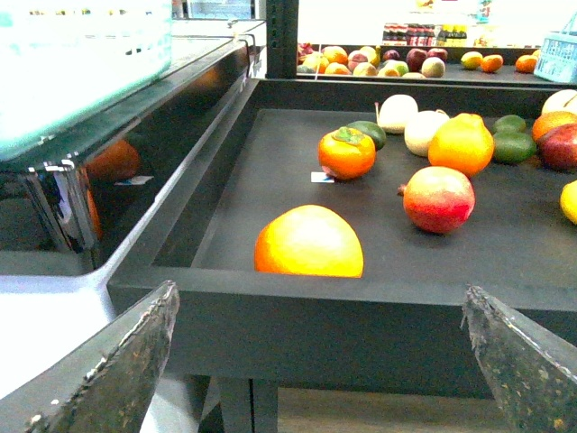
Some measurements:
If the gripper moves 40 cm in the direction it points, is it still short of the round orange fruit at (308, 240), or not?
nope

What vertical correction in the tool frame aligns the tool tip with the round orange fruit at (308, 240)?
8.9 cm down

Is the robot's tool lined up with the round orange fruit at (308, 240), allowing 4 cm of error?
nope

